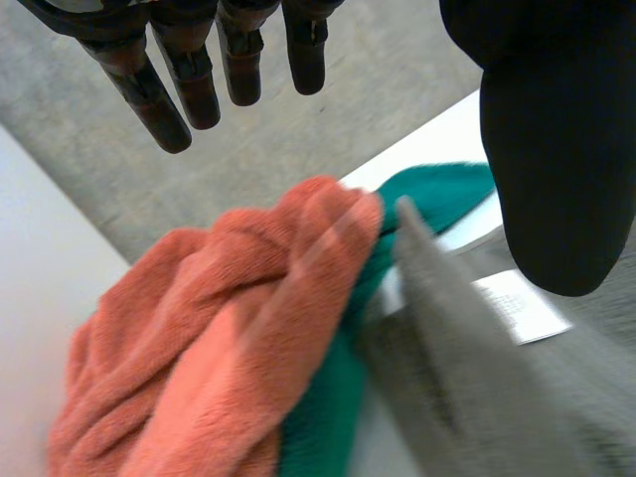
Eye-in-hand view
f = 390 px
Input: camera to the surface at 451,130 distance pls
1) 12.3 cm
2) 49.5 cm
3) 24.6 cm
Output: 2) 49.5 cm
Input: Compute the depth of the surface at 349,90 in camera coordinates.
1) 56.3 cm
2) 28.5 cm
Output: 1) 56.3 cm
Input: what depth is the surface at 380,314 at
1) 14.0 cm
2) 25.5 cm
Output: 2) 25.5 cm
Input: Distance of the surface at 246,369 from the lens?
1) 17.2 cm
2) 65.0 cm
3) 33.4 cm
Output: 1) 17.2 cm
